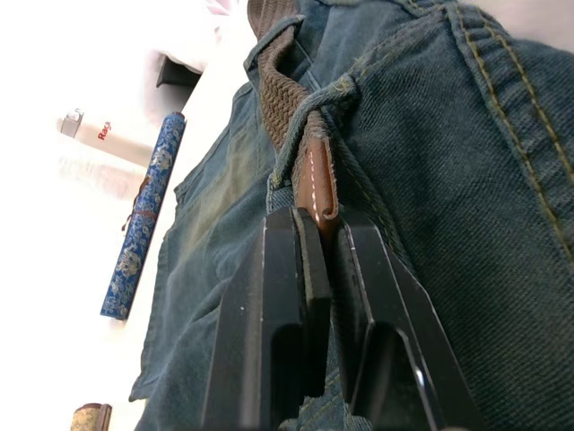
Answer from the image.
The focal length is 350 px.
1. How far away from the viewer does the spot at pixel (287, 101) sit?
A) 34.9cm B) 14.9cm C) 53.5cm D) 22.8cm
B)
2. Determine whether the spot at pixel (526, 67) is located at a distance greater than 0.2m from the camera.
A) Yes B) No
B)
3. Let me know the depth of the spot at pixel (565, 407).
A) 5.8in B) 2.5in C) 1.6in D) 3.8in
B)
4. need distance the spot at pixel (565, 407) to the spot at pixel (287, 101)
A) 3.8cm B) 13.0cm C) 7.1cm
B)
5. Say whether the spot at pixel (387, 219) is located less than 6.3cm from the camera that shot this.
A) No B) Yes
A)
